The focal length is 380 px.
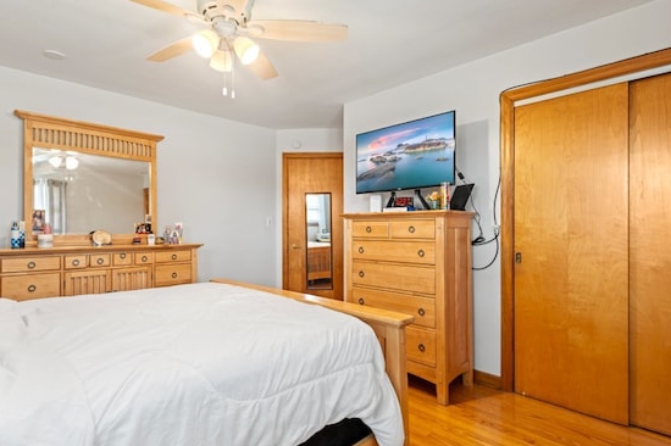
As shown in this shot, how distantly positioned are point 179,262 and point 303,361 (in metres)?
2.64

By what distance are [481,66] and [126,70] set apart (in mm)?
2837

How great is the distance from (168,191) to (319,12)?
8.22 ft

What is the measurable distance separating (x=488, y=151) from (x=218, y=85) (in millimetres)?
2376

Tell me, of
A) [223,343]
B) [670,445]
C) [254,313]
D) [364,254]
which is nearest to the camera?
[223,343]

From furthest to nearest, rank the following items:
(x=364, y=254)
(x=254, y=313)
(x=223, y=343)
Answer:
(x=364, y=254)
(x=254, y=313)
(x=223, y=343)

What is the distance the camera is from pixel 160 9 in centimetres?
171

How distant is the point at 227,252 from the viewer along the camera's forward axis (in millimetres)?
4392

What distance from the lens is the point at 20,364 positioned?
3.26 ft

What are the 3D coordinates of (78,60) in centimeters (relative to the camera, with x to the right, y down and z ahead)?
(-197, -125, 278)

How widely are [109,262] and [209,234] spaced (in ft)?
4.07

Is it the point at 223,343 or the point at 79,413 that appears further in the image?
the point at 223,343

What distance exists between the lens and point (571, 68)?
100 inches

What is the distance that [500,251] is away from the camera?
282 cm

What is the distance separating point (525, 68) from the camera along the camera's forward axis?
274 cm

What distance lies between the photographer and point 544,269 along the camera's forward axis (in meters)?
2.64

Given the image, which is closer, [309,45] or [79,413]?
[79,413]

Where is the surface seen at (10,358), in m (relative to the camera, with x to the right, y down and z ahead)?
(-0.94, 0.39, 1.04)

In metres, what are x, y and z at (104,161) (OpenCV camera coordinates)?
(-2.18, -0.58, 3.44)

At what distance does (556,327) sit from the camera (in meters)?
2.56

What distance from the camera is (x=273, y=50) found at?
105 inches

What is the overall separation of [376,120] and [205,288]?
2.31 metres

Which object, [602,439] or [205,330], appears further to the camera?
[602,439]
